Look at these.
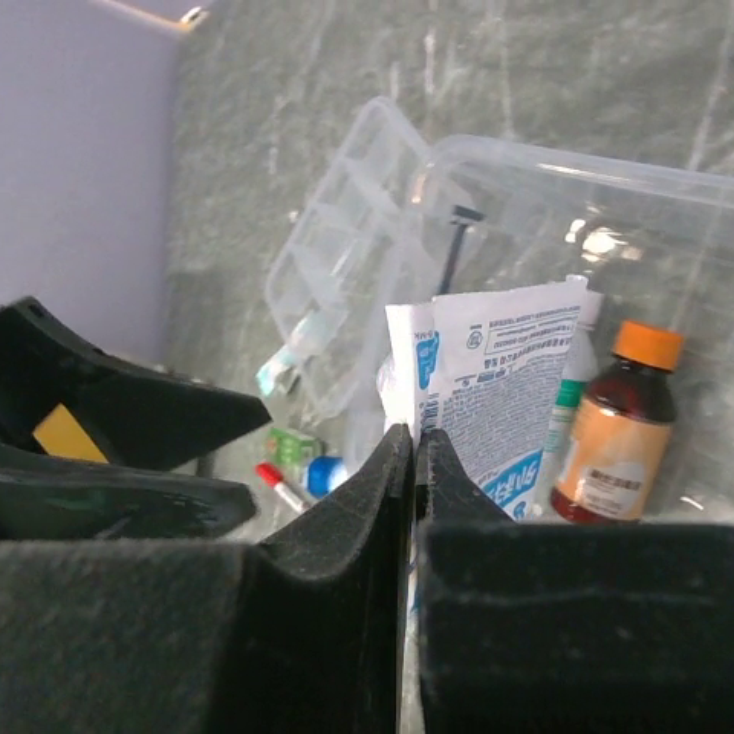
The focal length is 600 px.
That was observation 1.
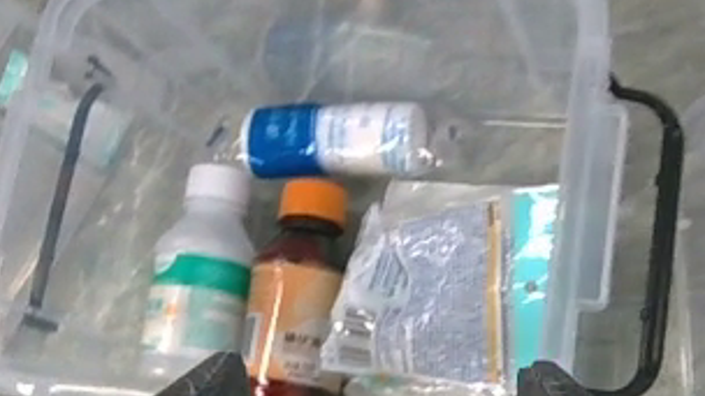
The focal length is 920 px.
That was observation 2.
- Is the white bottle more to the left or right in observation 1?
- right
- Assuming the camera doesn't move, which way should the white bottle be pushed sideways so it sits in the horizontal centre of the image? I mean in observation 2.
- right
